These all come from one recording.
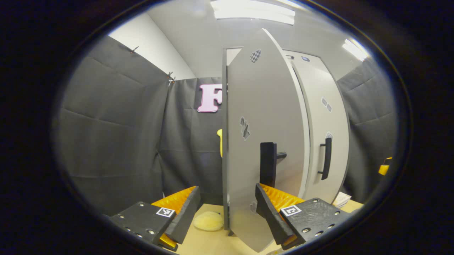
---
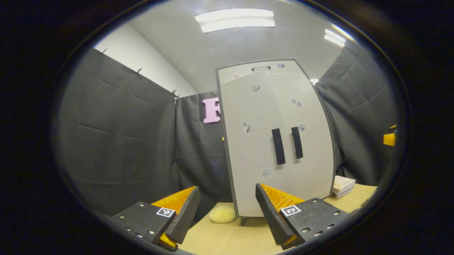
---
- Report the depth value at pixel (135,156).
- ~639 millimeters
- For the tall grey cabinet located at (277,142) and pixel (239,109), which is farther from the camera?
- pixel (239,109)
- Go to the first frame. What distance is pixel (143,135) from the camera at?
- ~733 millimeters
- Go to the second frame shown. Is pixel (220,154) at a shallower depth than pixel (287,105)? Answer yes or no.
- no
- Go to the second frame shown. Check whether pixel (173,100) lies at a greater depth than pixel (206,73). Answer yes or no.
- no
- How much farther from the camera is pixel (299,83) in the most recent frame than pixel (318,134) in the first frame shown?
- 241 millimeters
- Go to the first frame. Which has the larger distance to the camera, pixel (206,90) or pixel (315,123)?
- pixel (206,90)
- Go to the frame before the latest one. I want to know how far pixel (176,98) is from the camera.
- ~1050 millimeters
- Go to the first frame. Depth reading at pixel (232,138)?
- ~360 millimeters
